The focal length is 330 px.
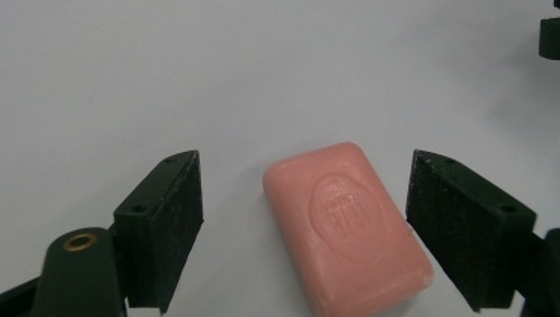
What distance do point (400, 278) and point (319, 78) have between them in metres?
0.138

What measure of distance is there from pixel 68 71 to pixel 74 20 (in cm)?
5.3

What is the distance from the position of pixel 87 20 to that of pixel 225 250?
204 mm

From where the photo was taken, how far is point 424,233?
0.095 m

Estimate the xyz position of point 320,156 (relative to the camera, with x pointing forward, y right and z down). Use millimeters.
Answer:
(161, 20, -1)

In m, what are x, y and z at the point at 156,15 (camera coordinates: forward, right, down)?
(0.245, -0.095, -0.110)

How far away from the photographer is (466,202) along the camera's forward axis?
7.7cm

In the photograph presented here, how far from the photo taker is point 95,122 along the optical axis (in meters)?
0.192

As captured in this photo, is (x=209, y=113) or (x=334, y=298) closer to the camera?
(x=334, y=298)

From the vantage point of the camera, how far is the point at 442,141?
20.4 cm

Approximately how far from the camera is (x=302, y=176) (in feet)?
0.503

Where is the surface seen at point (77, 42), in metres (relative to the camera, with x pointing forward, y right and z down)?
(0.224, -0.144, -0.082)

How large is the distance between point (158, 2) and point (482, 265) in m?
0.273

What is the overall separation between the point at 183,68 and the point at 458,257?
0.643ft

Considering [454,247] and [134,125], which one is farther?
[134,125]

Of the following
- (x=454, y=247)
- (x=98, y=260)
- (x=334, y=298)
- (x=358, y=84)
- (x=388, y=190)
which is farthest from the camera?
(x=358, y=84)

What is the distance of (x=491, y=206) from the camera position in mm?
71

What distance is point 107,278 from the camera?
5.6cm

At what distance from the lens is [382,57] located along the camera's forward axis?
0.783 feet

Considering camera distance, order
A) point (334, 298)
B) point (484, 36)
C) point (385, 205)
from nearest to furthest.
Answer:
point (334, 298) → point (385, 205) → point (484, 36)

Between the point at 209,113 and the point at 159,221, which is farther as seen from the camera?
the point at 209,113

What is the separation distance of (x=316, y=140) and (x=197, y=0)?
15.8 cm

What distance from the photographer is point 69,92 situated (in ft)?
0.662
